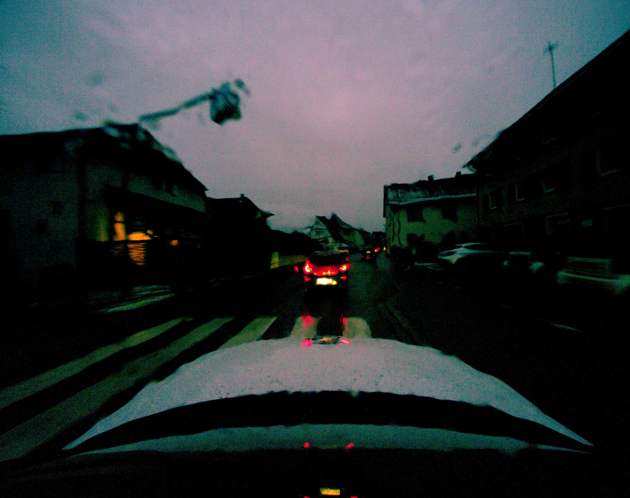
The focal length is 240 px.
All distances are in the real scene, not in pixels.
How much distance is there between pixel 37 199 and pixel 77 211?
2.44m

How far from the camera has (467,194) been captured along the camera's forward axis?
75.7 ft

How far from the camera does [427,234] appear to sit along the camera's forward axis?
2422 cm

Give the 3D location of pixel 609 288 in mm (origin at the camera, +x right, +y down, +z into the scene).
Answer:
(5835, 806, 4739)

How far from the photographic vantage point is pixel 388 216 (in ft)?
98.1

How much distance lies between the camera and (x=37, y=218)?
11933 mm

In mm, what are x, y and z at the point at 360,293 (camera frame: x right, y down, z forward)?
(1395, 1520, 7986)

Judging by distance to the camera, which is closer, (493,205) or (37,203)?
(37,203)

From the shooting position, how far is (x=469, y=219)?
23090 mm

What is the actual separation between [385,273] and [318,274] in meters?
6.95

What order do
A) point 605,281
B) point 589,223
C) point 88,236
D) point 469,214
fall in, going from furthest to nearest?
point 469,214
point 88,236
point 589,223
point 605,281

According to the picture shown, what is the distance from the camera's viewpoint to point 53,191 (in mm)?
11874

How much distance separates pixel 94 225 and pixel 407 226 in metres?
24.4

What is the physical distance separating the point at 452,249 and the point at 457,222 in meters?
14.1

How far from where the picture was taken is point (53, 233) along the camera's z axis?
38.5 feet

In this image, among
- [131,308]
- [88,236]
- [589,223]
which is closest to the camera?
[131,308]

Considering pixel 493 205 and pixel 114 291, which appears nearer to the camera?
pixel 114 291

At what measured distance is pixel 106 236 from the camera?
1251 cm

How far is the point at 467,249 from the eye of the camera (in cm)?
1133

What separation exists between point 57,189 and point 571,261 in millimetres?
20338

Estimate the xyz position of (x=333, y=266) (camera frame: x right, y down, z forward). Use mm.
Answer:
(462, 624, 7885)

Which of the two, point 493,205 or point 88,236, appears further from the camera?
point 493,205

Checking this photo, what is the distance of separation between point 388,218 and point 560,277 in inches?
918
